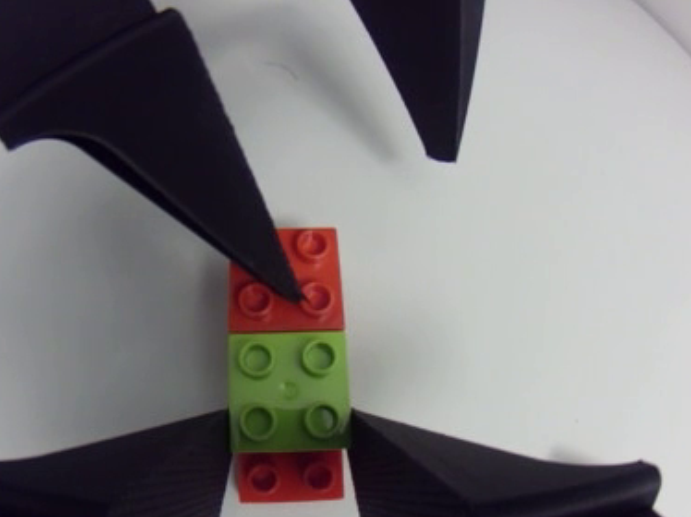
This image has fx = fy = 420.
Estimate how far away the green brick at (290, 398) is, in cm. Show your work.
Real size: about 3.0 cm
Opposite edges: (290, 333), (290, 451)
Size in pixels = 451 - 333 = 118 px
Depth = focal length * real size / size in pixels = 420 * 3.0 / 118 = 10.7 cm
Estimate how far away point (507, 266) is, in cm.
15.2
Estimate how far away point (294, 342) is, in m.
0.106
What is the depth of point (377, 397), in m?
0.134
